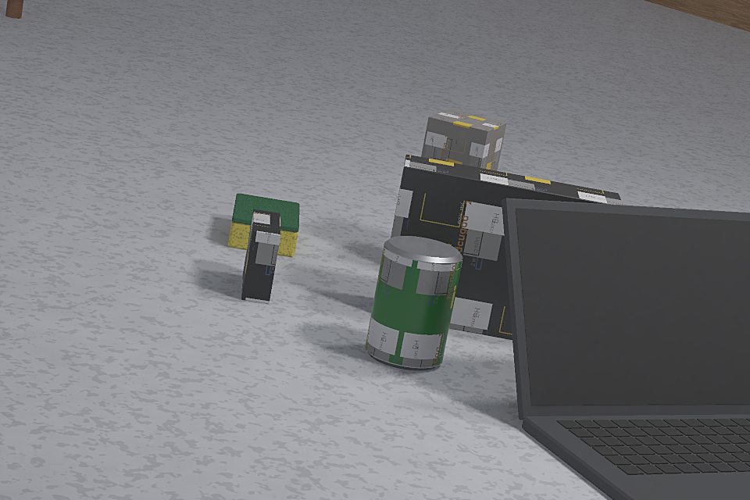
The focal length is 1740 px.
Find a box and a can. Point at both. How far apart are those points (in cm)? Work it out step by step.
Box: at (261, 256), depth ~ 171.0 cm
Can: at (413, 302), depth ~ 158.4 cm
Difference in the image plane ~ 15.3 cm
Depth difference = 171.0 - 158.4 = 12.6 cm
Distance = sqrt(difference in the image plane**2 + depth difference**2) = sqrt(15.3**2 + 12.6**2) = 19.8 cm
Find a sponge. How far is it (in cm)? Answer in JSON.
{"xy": [269, 205], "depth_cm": 196.6}
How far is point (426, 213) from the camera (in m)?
1.723
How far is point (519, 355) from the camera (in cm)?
151.4
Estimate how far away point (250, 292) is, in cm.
172.0
